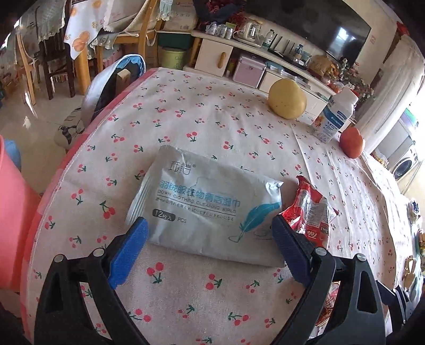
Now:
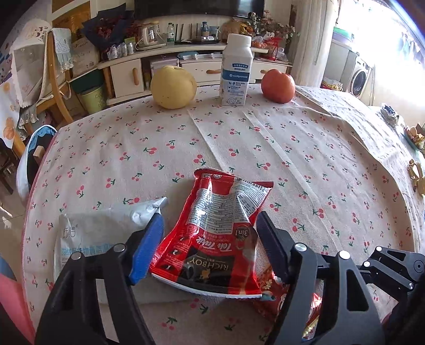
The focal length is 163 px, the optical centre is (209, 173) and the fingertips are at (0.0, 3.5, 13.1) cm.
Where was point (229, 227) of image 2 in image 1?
[317, 223]
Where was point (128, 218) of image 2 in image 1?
[261, 184]
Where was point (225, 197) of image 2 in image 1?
[316, 204]
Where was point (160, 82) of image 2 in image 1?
[285, 92]
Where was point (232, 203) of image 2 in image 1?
[321, 209]
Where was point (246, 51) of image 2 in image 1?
[351, 108]
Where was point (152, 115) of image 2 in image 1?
[263, 110]
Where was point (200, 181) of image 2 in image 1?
[302, 184]
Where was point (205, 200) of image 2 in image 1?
[306, 199]
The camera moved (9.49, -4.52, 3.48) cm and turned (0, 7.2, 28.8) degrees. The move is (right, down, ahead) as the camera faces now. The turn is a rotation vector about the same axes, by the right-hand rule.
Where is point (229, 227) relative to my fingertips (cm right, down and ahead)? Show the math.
Match in image 1: (317, 223)
Lens distortion: too large to triangulate
Depth ≈ 11.5 cm
Right of the camera ≈ 1.4 cm
Down from the camera ≈ 4.0 cm
Offset = (right, down, depth) - fingertips = (1.4, 4.0, 11.5) - (0.0, 3.5, 13.1) = (1.4, 0.5, -1.6) cm
If I closed now, would that point be between the fingertips? yes
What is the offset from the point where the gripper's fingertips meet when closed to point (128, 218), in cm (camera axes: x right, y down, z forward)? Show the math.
Match in image 1: (261, 184)
Lens distortion: too large to triangulate
Depth ≈ 11.6 cm
Right of the camera ≈ -6.6 cm
Down from the camera ≈ 3.6 cm
Offset = (right, down, depth) - fingertips = (-6.6, 3.6, 11.6) - (0.0, 3.5, 13.1) = (-6.6, 0.1, -1.5) cm
If I closed now, would that point be between the fingertips? no
